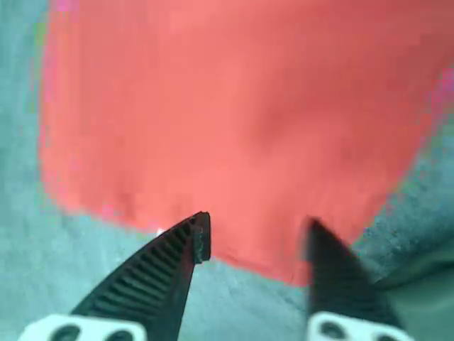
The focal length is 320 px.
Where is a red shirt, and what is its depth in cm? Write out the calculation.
Position in the image: (235, 106)
Opposite edges: (40, 142), (421, 142)
Span in the image = 421 - 40 = 381 px
Real span ≈ 20.8 cm
Distance from the camera = focal length * real span / span in the image = 320 * 20.8 / 381 = 17.5 cm
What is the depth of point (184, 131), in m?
0.17
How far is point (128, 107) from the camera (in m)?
0.17
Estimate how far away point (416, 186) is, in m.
0.18
